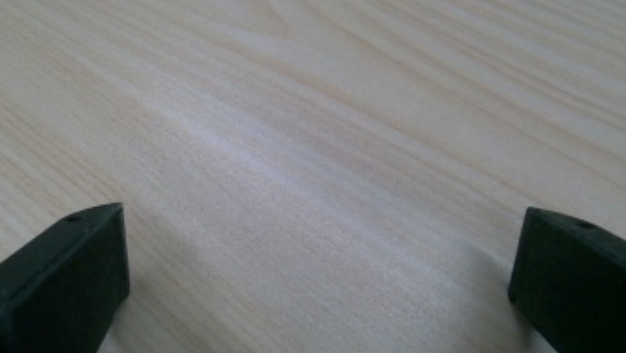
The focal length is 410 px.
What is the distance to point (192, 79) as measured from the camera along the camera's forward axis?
0.126 m

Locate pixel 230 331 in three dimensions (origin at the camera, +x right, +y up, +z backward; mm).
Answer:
(-19, -35, -91)

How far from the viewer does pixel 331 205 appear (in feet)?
0.356

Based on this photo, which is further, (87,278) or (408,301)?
(408,301)

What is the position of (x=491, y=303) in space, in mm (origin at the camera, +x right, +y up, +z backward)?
(42, -30, -99)

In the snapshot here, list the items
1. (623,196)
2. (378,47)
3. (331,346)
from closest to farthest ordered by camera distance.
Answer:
(331,346), (623,196), (378,47)

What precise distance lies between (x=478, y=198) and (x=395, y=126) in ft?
0.099

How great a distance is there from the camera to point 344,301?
96 mm

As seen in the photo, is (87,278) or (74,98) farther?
(74,98)

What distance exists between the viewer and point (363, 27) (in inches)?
5.63

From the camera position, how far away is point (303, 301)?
9.5 centimetres

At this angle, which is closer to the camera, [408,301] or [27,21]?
[408,301]

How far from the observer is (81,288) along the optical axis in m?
0.063

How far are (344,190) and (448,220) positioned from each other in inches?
1.09

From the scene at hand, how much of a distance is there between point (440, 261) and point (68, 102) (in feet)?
0.379

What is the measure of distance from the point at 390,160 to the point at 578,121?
60mm

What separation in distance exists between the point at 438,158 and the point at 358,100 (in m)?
0.030

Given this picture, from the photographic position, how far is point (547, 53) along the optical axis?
0.142m

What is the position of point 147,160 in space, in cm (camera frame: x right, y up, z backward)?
(-4.6, 0.4, -11.1)

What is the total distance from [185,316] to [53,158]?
6.0 centimetres

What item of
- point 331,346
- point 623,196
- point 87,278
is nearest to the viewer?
point 87,278

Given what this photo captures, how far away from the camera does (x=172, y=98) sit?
0.401 feet

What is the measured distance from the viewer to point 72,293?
6.0 centimetres
